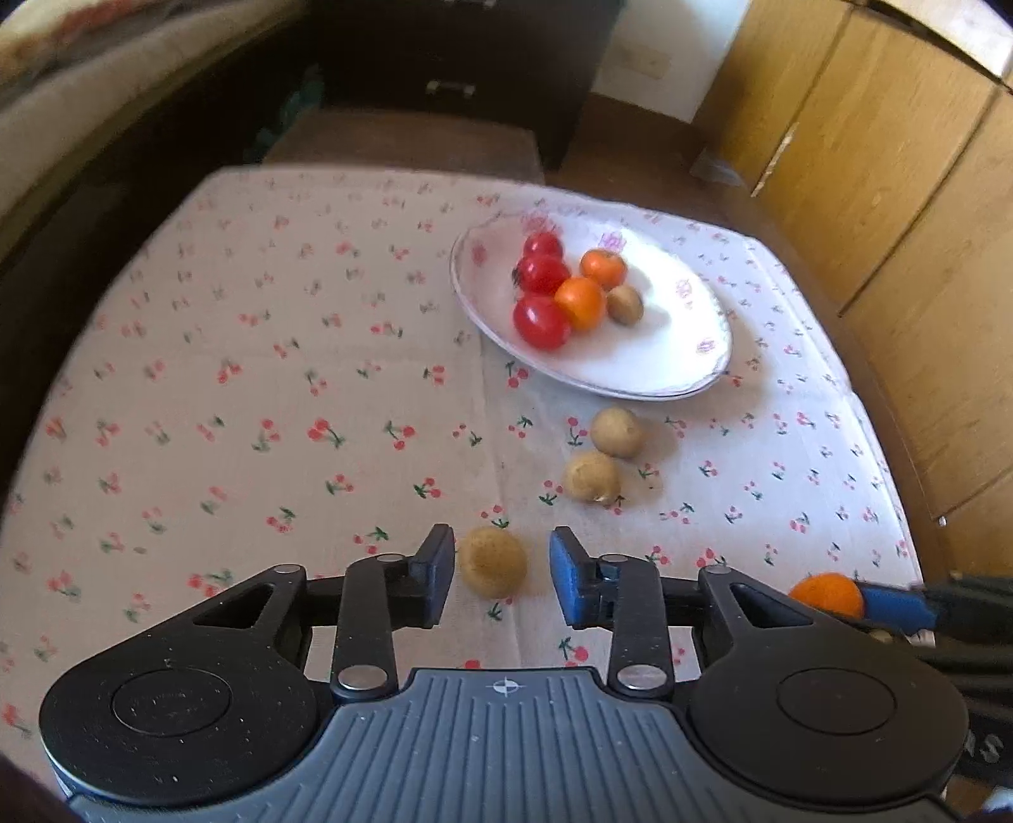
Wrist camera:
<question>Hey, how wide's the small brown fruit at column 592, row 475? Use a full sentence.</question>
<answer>The width of the small brown fruit at column 592, row 475 is 2.7 centimeters.</answer>
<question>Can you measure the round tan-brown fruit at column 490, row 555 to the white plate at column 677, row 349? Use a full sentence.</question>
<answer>From the round tan-brown fruit at column 490, row 555 to the white plate at column 677, row 349 it is 19.0 centimeters.</answer>
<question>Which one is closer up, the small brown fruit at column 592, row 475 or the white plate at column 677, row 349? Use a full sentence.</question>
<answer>Looking at the small brown fruit at column 592, row 475 and the white plate at column 677, row 349, what sits nearer the lens is the small brown fruit.</answer>
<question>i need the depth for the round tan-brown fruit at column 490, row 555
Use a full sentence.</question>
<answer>The z-distance from the camera to the round tan-brown fruit at column 490, row 555 is 19.2 centimeters.</answer>
